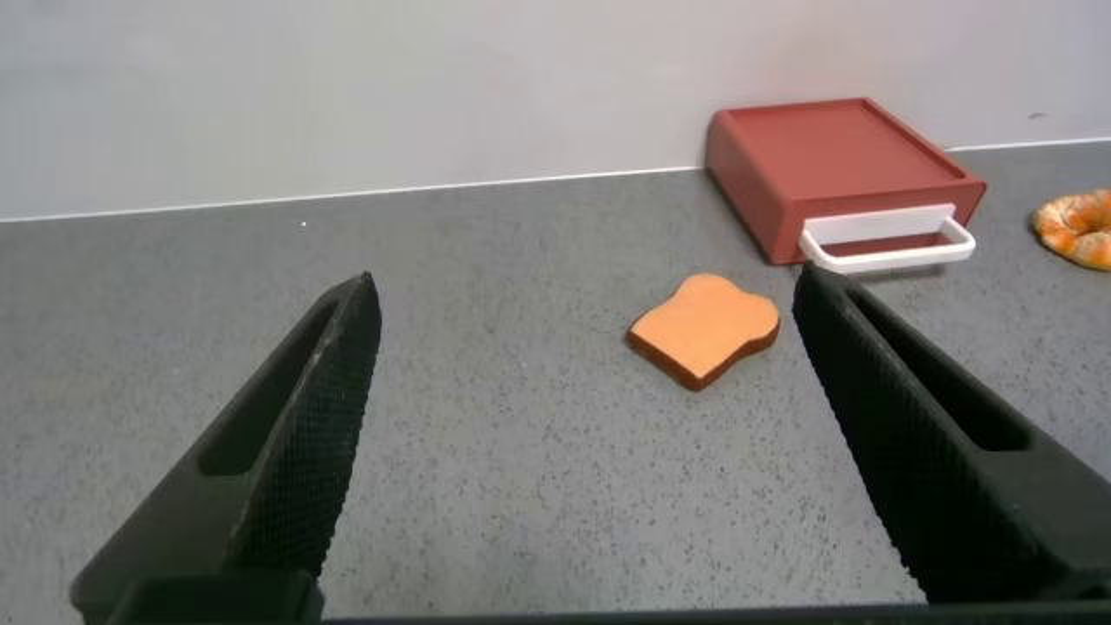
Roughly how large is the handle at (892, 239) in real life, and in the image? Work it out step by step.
Physical span ≈ 15.6 cm
Opposite edges: (803, 249), (967, 231)
Apparent span = √((967 - 803)² + (249 - 231)²) = 165 px
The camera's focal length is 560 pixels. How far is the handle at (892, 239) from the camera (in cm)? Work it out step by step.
Depth = focal length × physical span / apparent span = 560 × 15.6 / 165 = 52.9 cm
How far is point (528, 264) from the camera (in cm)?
59.1
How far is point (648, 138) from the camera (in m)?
0.698
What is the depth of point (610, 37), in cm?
62.1
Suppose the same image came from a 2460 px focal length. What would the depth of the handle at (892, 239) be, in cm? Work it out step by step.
Depth = focal length × physical span / apparent span = 2460 × 15.6 / 165 = 232.6 cm
